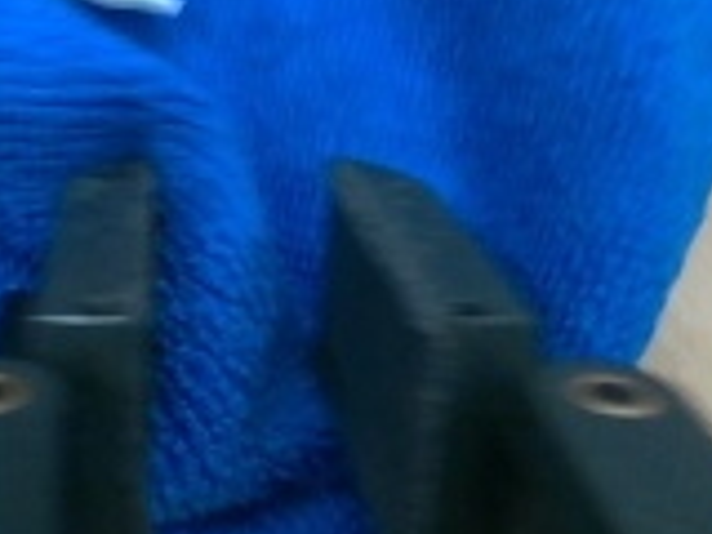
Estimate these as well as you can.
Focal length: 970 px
What depth does the camera see the spot at pixel (651, 251) at?
=> around 11.1 cm
what depth is the spot at pixel (189, 15) at
=> around 15.2 cm
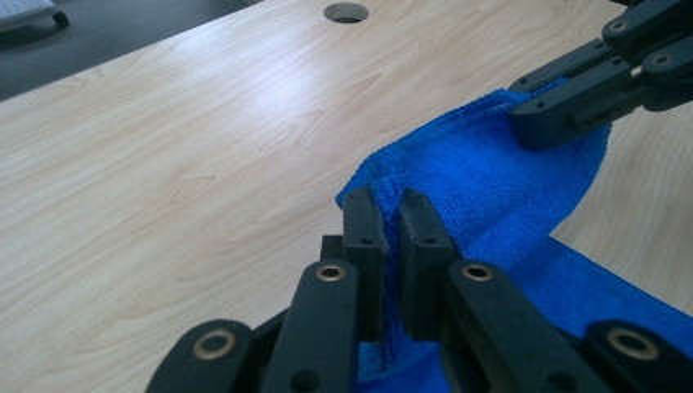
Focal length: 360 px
What depth does the camera see the spot at pixel (569, 264) at?
=> around 19.4 cm
what depth is the spot at pixel (491, 22) at
=> around 38.2 cm
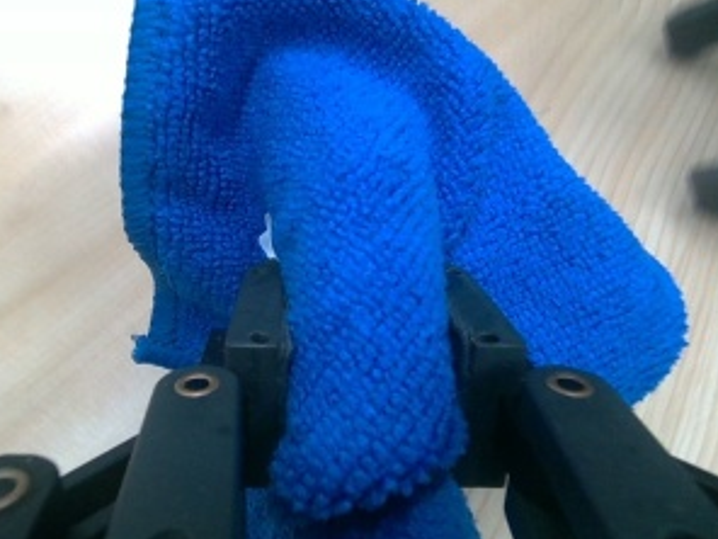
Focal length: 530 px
What depth does the camera see the spot at pixel (352, 103) at?
=> around 9.6 cm
what depth is the spot at pixel (59, 202) at
=> around 16.9 cm
